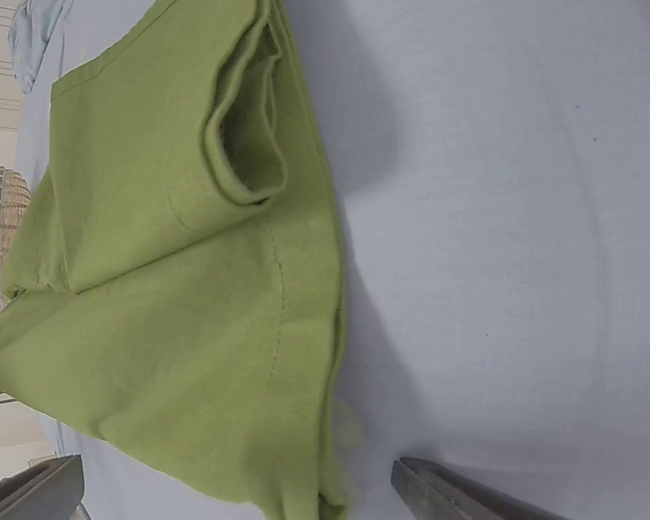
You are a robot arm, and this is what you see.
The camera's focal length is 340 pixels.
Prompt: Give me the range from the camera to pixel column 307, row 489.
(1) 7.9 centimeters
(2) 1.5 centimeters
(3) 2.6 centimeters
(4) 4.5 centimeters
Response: (1) 7.9 centimeters

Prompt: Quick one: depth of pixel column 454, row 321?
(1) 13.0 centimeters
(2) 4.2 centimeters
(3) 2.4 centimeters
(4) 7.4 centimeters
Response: (4) 7.4 centimeters

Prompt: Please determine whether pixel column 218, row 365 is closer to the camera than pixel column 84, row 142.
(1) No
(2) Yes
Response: (2) Yes

